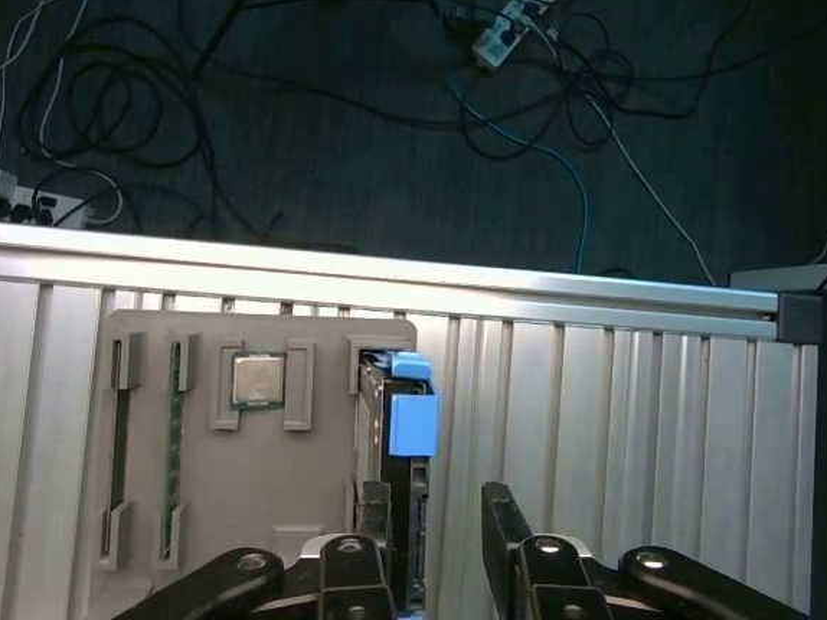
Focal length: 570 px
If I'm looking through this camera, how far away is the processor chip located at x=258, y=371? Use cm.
37.7 cm
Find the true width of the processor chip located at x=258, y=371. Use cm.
3.2 cm
